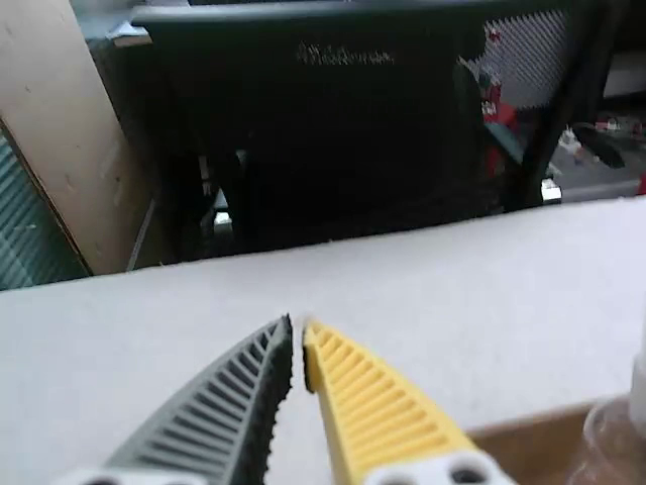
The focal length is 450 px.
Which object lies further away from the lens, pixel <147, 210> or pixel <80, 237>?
pixel <147, 210>
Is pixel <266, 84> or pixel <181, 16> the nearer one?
pixel <181, 16>
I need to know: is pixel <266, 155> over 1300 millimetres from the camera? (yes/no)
no
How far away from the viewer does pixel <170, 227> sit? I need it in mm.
2020 millimetres
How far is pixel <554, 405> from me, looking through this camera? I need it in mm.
301 millimetres
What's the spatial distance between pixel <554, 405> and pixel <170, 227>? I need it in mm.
1920 millimetres
